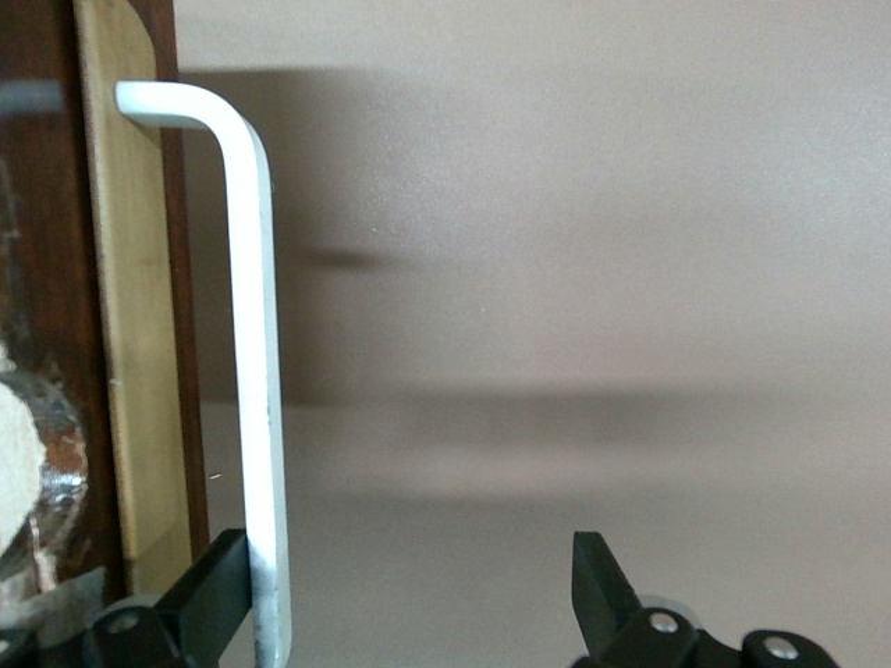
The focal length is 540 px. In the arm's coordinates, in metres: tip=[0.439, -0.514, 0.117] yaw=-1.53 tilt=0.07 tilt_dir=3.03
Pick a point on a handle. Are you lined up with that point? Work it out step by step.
Handle: at (153, 103)
Spot straight below the gripper: (433, 417)
Error right in the picture ≈ -0.060 m
Error up in the picture ≈ 0.125 m
Picture right, in the arm's axes = (cos(yaw), sin(yaw)) = (cos(-1.53), sin(-1.53)) = (0.041, -0.999)
Picture up, in the arm's axes = (-sin(yaw), cos(yaw)) = (0.999, 0.041)
Move = error right × picture right + error up × picture up = -0.060 × (0.041, -0.999) + 0.125 × (0.999, 0.041) = (0.122, 0.065) m
New position = tip + move = (0.439, -0.514) + (0.122, 0.065) = (0.561, -0.449) m
Distance to move = √(0.122² + 0.065²) = 0.138 m
Lined up (within 0.02 m)? 0.138 ≥ 0.02, so no
